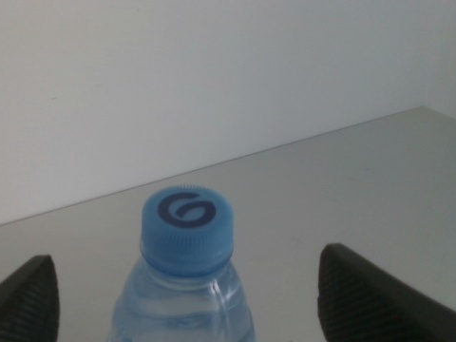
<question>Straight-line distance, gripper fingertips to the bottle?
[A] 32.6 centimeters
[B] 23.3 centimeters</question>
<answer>B</answer>
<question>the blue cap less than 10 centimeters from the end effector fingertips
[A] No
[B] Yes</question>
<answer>A</answer>
